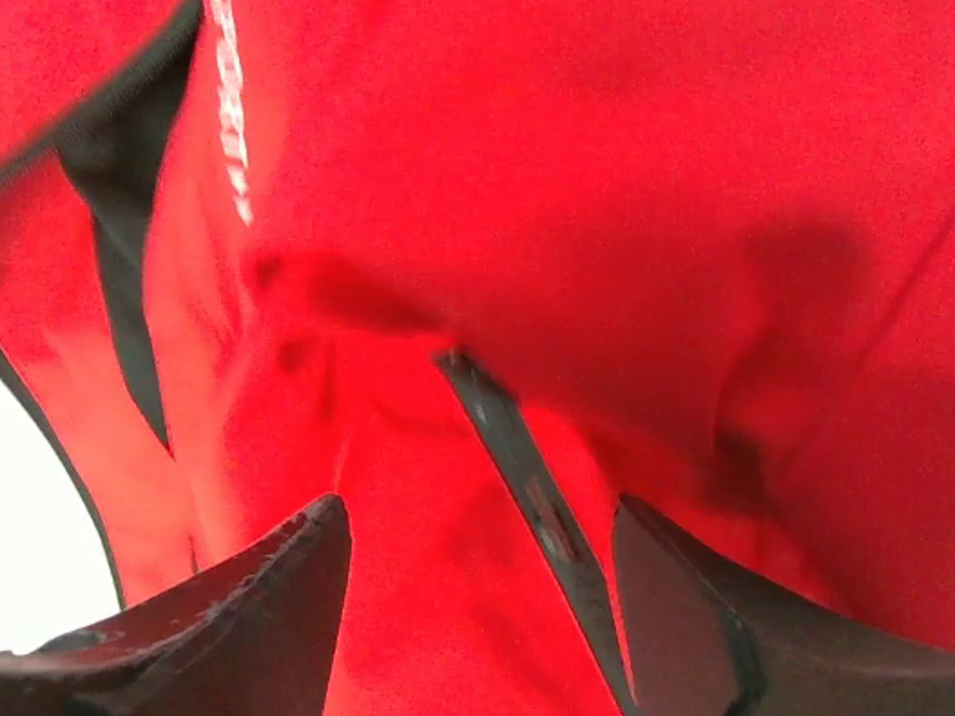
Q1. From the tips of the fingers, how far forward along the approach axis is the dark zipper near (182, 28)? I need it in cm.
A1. 12.8 cm

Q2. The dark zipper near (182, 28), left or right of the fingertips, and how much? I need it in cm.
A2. left 8.4 cm

